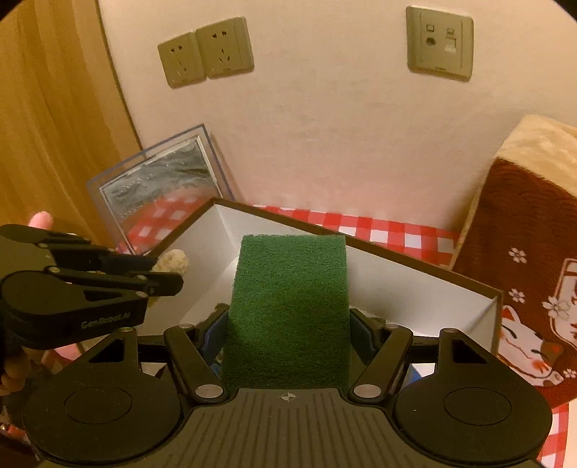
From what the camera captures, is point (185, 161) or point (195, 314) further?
point (185, 161)

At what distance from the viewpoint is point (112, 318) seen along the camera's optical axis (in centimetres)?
10.7

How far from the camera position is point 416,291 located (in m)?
0.236

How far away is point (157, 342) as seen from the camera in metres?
0.082

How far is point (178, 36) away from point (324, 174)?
0.337m

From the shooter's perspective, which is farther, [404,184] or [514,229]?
[404,184]

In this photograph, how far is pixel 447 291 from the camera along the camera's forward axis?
8.36 inches

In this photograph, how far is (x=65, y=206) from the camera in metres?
0.351

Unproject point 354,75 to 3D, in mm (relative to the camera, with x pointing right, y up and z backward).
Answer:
(85, 224, -287)

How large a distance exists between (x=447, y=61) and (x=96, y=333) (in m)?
0.407

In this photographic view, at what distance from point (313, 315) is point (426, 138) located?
0.313 meters

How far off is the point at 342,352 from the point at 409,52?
0.334m

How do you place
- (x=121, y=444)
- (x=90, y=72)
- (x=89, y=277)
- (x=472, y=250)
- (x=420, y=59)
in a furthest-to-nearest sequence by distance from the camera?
(x=90, y=72) → (x=420, y=59) → (x=472, y=250) → (x=89, y=277) → (x=121, y=444)

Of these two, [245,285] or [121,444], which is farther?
[245,285]

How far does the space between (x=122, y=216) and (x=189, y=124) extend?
7.94 inches

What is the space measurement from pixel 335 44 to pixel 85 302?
362 millimetres

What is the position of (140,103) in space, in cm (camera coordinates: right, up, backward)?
(-29.1, 28.6, -41.5)

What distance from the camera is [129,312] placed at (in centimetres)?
11.8

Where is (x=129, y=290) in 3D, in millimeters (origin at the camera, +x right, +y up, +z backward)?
(-88, -23, -129)

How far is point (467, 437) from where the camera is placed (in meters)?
0.035

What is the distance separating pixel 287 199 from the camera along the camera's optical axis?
0.479 m

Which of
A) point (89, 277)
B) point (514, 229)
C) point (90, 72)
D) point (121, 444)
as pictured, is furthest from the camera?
point (90, 72)

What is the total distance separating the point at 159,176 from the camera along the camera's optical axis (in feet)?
1.262
